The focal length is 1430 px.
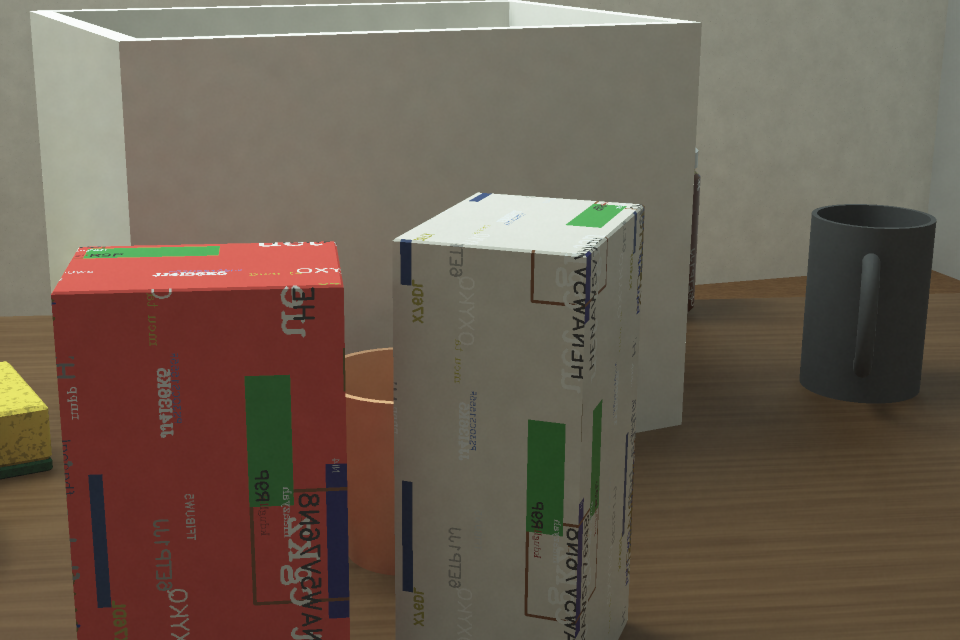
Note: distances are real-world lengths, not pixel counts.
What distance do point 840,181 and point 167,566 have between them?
3.614 m

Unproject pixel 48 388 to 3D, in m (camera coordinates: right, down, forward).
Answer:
(-0.256, 0.041, 0.846)

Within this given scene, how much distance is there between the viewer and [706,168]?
3.744 meters

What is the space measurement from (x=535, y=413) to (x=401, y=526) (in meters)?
0.067

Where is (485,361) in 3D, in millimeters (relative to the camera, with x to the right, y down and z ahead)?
(2, 14, 469)

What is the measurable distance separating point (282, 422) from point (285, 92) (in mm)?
226

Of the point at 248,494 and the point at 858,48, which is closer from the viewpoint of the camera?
the point at 248,494

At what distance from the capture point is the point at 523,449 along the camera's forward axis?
47.2 centimetres

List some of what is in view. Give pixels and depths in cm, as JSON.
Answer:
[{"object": "box", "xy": [516, 418], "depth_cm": 47.0}]

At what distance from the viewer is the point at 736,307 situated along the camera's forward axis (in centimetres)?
103.3

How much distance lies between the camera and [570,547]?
0.476 meters

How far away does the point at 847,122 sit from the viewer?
384.6cm

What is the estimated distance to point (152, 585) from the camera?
0.472 m

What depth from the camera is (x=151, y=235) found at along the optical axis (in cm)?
63.0

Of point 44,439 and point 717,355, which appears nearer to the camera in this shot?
point 44,439

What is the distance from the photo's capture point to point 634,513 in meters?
0.677

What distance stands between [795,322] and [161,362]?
0.632 metres
